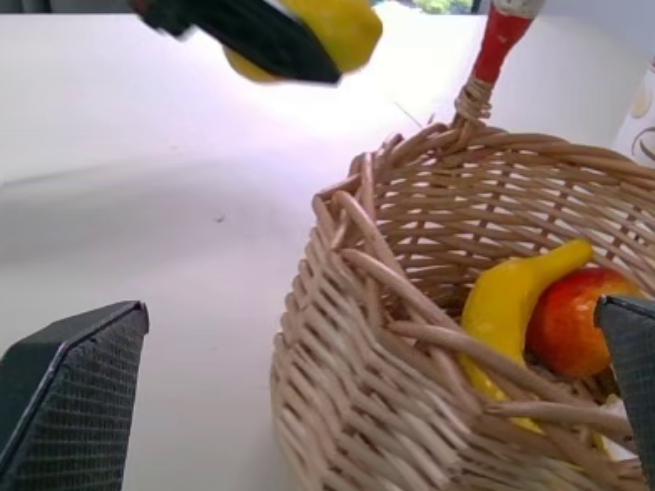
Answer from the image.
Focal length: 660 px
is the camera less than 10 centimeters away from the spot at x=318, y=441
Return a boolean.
False
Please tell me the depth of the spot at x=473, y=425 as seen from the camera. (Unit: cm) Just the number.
15.9
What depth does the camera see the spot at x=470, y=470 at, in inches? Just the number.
6.5
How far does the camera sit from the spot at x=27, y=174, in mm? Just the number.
406
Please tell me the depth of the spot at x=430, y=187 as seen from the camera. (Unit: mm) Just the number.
287
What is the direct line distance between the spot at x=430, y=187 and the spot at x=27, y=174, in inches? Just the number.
10.2
